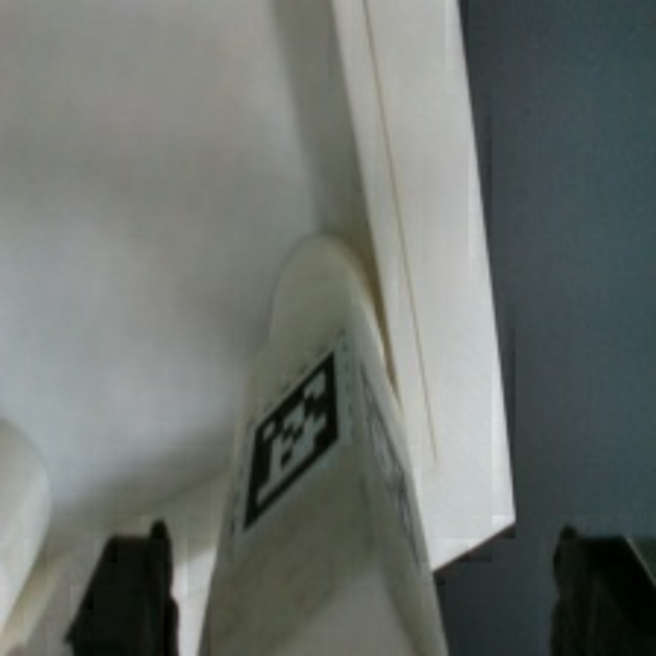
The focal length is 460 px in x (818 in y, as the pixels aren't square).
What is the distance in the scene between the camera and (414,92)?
0.365 ft

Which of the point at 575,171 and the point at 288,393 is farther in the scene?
the point at 575,171

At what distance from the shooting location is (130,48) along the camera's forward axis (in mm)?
130

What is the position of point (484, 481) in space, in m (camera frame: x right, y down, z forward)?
(0.045, 0.026, 0.136)

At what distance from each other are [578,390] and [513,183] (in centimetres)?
5.2

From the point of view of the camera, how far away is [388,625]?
60 mm

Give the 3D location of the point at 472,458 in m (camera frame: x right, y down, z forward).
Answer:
(0.041, 0.022, 0.134)

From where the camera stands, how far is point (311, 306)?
114 mm

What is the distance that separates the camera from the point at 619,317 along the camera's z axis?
0.16 m

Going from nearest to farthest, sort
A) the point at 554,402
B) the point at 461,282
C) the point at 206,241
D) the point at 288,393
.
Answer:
the point at 288,393, the point at 461,282, the point at 206,241, the point at 554,402

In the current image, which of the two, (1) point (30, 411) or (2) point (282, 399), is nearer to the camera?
(2) point (282, 399)

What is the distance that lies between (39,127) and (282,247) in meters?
0.07

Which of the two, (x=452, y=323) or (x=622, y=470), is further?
(x=622, y=470)

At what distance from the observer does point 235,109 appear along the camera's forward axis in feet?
0.44

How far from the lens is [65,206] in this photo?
138 mm

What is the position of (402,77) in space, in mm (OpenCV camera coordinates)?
(17, -33, 111)

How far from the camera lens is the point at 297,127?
13.7 centimetres

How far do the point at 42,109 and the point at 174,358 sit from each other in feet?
0.18

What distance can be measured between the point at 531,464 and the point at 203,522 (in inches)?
4.57

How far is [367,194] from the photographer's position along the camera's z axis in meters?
0.12

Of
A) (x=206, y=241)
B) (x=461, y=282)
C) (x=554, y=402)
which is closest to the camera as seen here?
(x=461, y=282)

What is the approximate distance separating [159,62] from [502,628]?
169 millimetres

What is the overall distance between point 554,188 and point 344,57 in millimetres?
80
